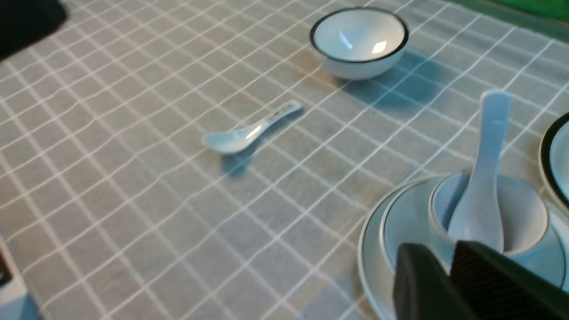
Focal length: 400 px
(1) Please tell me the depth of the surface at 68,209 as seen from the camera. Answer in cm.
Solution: Looks like 42.8 cm.
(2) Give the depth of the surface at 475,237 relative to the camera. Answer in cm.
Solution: The depth is 30.3 cm.
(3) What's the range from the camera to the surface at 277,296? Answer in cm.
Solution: It's roughly 34.7 cm from the lens.
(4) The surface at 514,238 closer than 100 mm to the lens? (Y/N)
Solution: N
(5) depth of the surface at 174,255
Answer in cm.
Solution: Roughly 38.2 cm from the viewpoint.
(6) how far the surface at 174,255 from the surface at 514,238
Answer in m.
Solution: I'd say 0.287 m.
